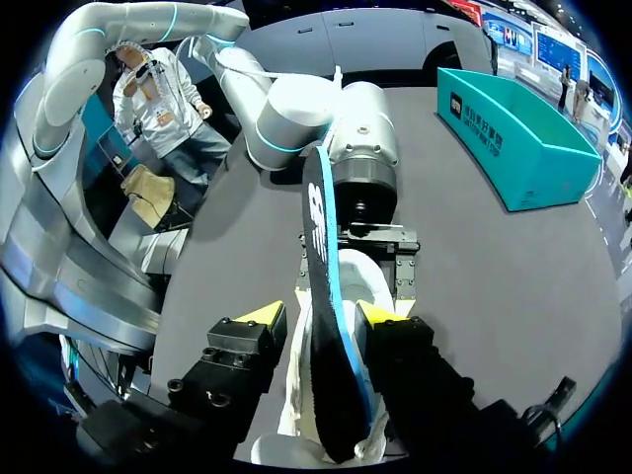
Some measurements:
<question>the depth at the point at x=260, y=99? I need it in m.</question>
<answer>0.313 meters</answer>
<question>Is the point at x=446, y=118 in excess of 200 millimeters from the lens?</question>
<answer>Yes</answer>
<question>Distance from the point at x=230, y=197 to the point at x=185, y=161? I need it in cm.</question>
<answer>113.3 centimeters</answer>
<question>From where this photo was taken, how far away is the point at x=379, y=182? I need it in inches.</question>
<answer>6.6 inches</answer>
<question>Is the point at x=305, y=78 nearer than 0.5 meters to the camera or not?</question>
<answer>Yes</answer>
